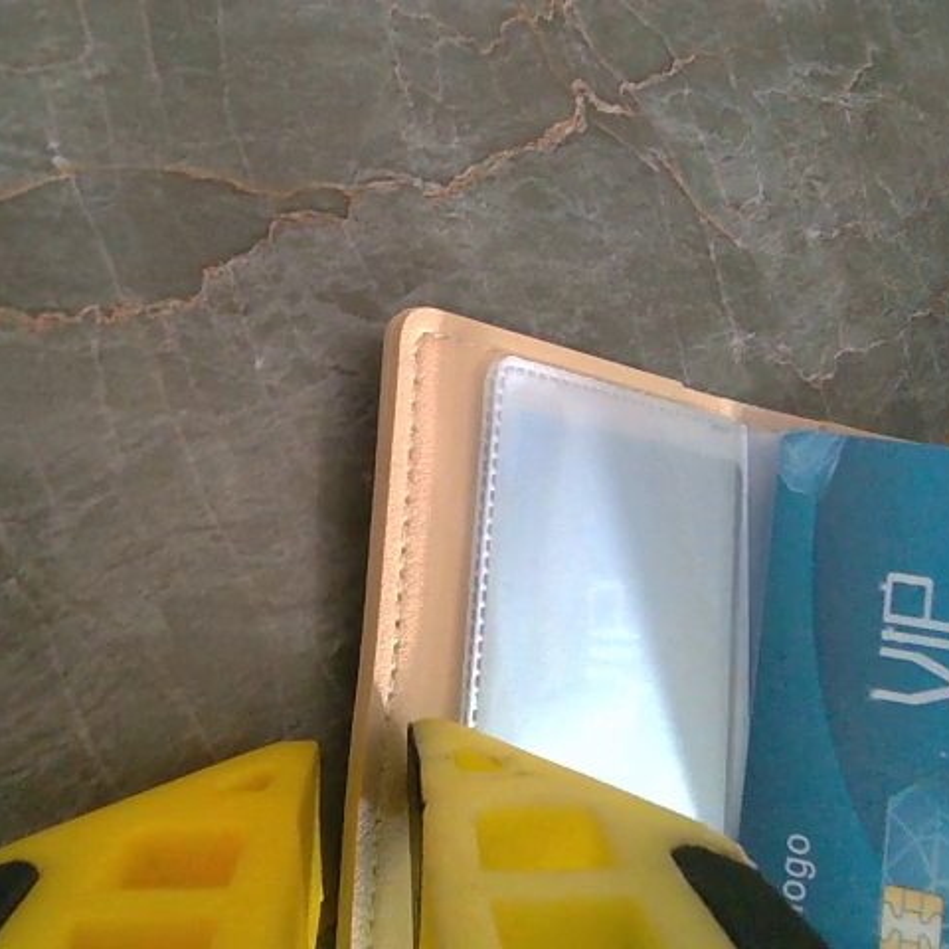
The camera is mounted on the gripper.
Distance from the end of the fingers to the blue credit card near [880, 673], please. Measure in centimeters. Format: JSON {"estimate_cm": 8.1}
